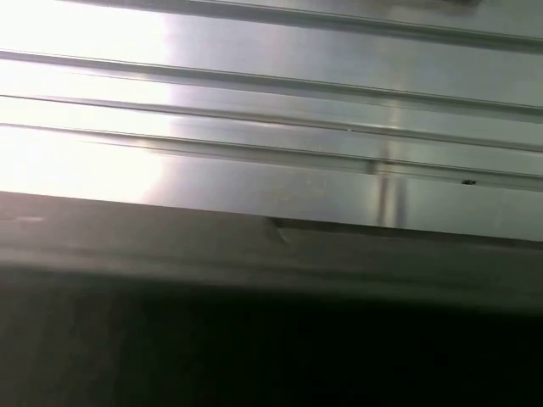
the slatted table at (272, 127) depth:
7.7 in.
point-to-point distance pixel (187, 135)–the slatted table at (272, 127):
1.9 in.
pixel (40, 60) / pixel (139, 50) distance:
2.2 in.
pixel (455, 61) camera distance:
7.6 in.
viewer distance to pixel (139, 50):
7.4 in.
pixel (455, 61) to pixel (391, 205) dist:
3.6 in.
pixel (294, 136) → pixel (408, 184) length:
2.9 in.
